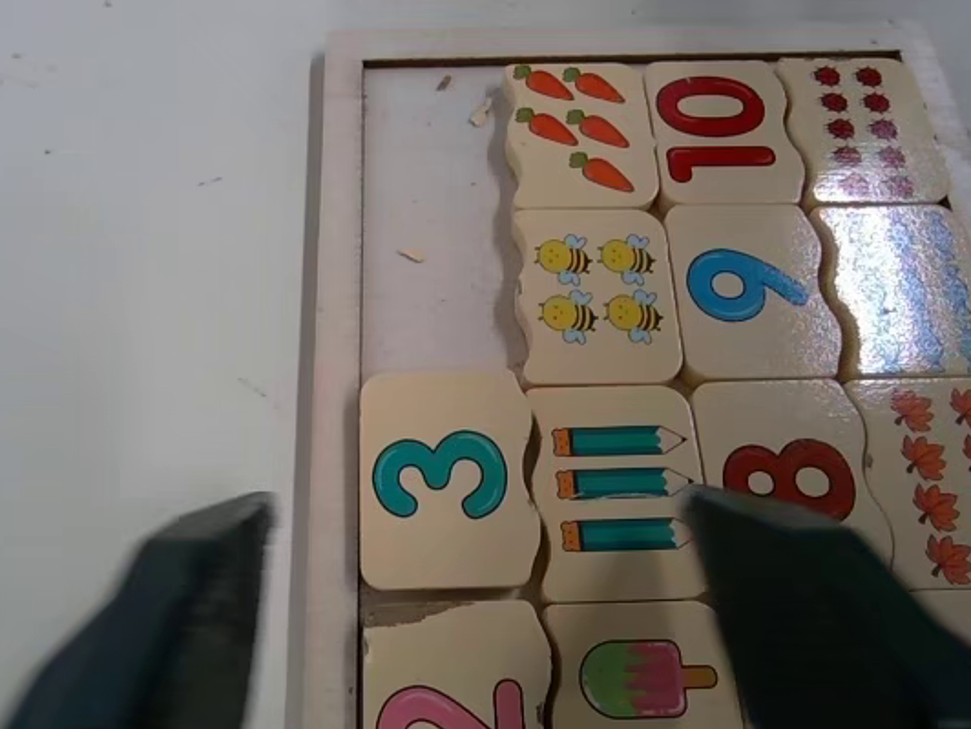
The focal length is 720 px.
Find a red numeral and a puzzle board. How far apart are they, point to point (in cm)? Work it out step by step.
Red numeral: pixel (800, 455), depth ≈ 11.6 cm
Puzzle board: pixel (435, 315), depth ≈ 12.9 cm
Offset in the image plane ≈ 6.4 cm
Depth offset = 12.9 - 11.6 = 1.3 cm
Distance = √(offset in the image plane² + depth offset²) = √(6.4² + 1.3²) = 6.5 cm
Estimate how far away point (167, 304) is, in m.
0.132
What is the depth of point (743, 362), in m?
0.122
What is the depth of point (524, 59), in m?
0.149
